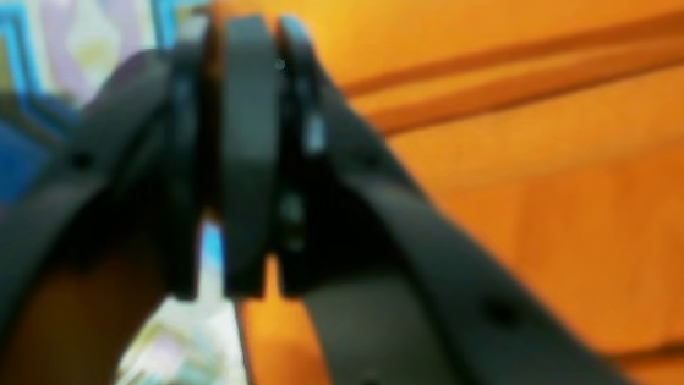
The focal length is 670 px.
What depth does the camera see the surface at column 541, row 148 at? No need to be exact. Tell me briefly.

The depth is 17 centimeters.

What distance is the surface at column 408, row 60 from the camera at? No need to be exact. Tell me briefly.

It's about 15 centimeters away.

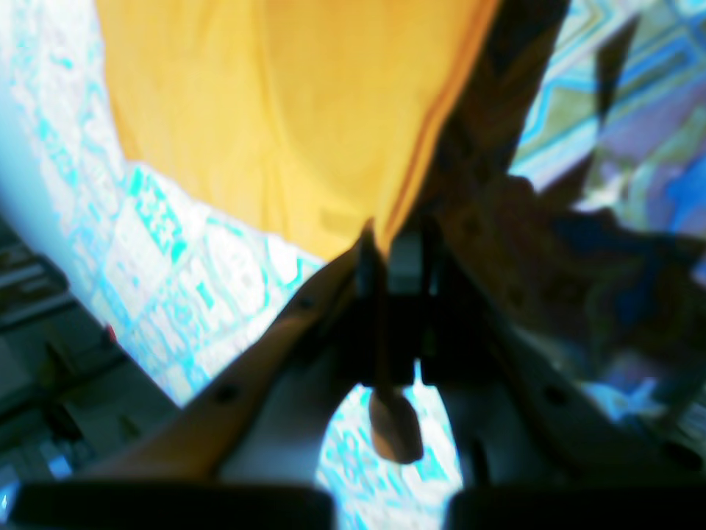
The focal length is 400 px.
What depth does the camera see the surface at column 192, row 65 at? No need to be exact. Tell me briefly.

The depth is 25 centimeters.

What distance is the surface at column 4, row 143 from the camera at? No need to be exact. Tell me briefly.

It's about 82 centimeters away.

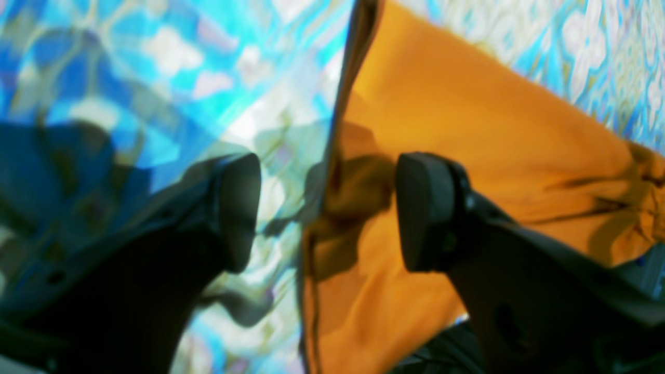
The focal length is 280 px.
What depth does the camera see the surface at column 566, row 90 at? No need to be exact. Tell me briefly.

The depth is 22 centimeters.

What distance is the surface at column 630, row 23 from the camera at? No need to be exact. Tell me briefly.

It's about 24 centimeters away.

